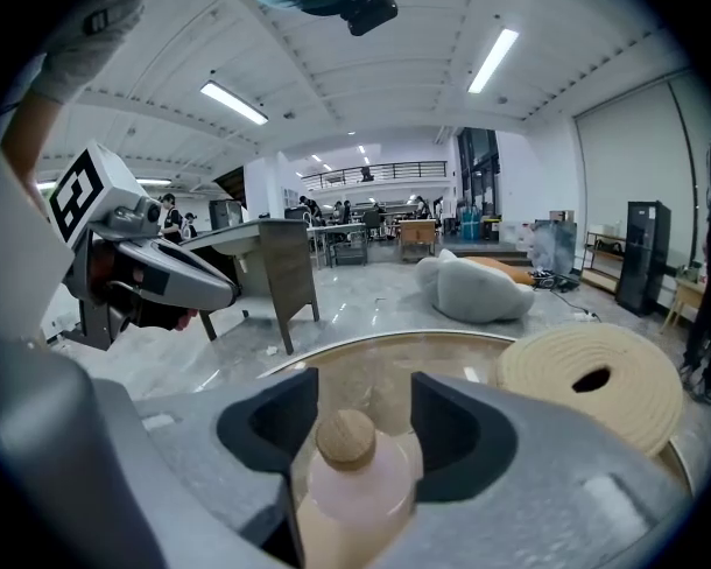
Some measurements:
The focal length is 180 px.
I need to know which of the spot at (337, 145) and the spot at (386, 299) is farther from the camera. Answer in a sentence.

The spot at (337, 145) is the farther one.

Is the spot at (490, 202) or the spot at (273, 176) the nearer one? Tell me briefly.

The spot at (273, 176), I think.

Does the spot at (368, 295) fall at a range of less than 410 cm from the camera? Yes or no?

Yes.

